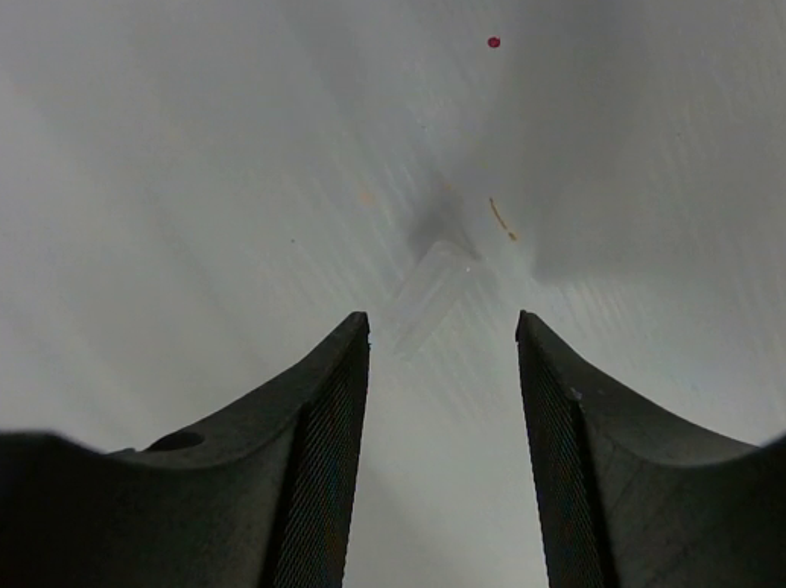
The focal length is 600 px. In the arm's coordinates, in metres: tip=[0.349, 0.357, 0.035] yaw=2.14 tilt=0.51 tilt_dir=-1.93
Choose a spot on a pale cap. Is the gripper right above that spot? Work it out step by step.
Pale cap: at (429, 284)
Spot straight below the gripper: (467, 282)
Gap right in the picture ≈ -0.011 m
Gap up in the picture ≈ -0.002 m
Picture right, in the arm's axes = (cos(yaw), sin(yaw)) = (cos(2.14), sin(2.14)) = (-0.539, 0.842)
Picture up, in the arm's axes = (-sin(yaw), cos(yaw)) = (-0.842, -0.539)
Move = gap right × picture right + gap up × picture up = -0.011 × (-0.539, 0.842) + (-0.002) × (-0.842, -0.539) = (0.008, -0.008) m
Goal = tip + move = (0.349, 0.357) + (0.008, -0.008) = (0.357, 0.349) m
Distance to move = √(0.008² + (-0.008)²) = 0.011 m
Lined up (within 0.02 m)? 0.011 < 0.02, so yes
